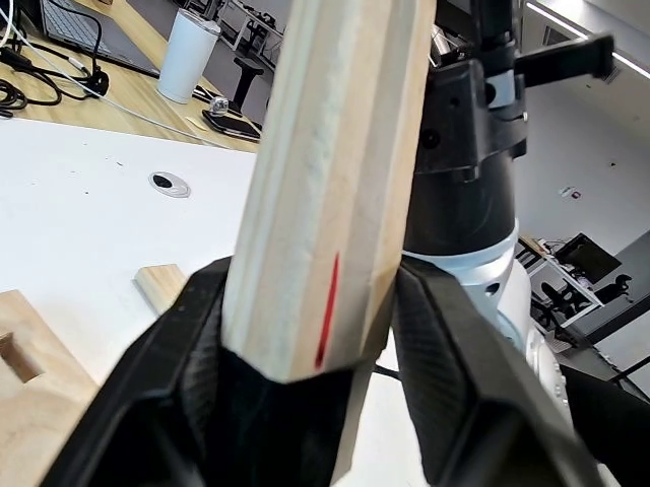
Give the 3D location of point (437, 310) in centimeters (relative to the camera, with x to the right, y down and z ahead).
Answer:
(2.3, 1.2, 6.1)

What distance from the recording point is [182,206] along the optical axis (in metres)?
0.434

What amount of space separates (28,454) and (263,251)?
20.4 cm

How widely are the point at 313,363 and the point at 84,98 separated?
0.630 meters

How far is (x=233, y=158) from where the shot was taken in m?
0.652

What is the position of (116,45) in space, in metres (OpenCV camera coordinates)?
(-0.478, -0.477, 0.707)

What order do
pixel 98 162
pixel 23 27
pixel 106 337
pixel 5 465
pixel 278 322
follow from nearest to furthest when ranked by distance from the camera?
pixel 278 322, pixel 5 465, pixel 106 337, pixel 98 162, pixel 23 27

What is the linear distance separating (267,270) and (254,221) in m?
0.011

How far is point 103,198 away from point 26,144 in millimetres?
101

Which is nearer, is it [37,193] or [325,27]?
[325,27]

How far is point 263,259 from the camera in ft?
0.206

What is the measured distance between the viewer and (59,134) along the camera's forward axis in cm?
38.8

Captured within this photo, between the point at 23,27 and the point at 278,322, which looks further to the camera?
the point at 23,27

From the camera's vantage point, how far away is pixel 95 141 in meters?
0.421

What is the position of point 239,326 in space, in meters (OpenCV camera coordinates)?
(-0.017, 0.015, 0.063)

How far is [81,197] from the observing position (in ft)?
1.105

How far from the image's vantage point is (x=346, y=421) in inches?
2.99

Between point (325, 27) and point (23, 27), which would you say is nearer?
point (325, 27)

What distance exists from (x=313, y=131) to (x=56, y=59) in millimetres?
721

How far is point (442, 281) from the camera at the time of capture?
70 millimetres

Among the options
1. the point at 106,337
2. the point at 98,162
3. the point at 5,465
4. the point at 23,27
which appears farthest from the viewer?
the point at 23,27

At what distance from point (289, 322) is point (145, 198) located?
41.6 cm

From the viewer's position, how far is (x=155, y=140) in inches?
20.43
